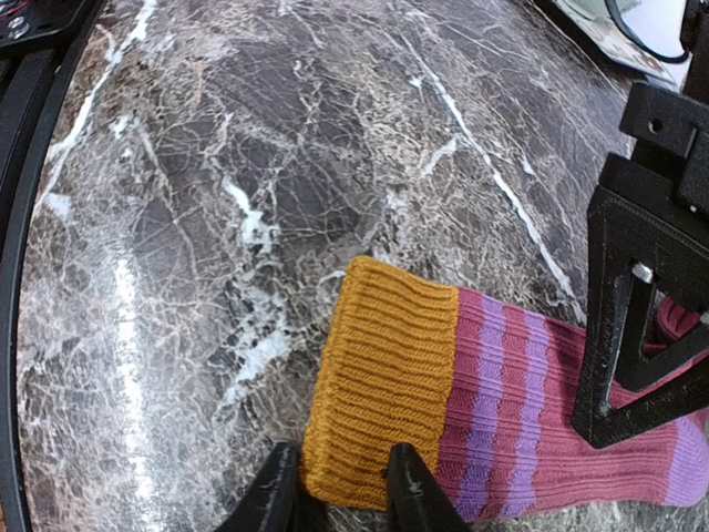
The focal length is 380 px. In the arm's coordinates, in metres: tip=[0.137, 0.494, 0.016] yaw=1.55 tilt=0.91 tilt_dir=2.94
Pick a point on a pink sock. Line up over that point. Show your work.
Pink sock: pixel (513, 459)
Where the gripper would land: (345, 459)
Gap right in the image ≈ 0.055 m
Gap up in the image ≈ -0.005 m
Image right, in the arm's axes = (cos(yaw), sin(yaw)) = (cos(1.55), sin(1.55)) = (0.021, 1.000)
Image up, in the arm's axes = (-sin(yaw), cos(yaw)) = (-1.000, 0.021)
Move = gap right * image right + gap up * image up = 0.055 * (0.021, 1.000) + (-0.005) * (-1.000, 0.021) = (0.006, 0.055) m
Goal = tip + move = (0.137, 0.494) + (0.006, 0.055) = (0.143, 0.549) m
Distance to move = sqrt(0.006^2 + 0.055^2) = 0.055 m
Lined up before the move (within 0.02 m)? 0.055 >= 0.02, so no
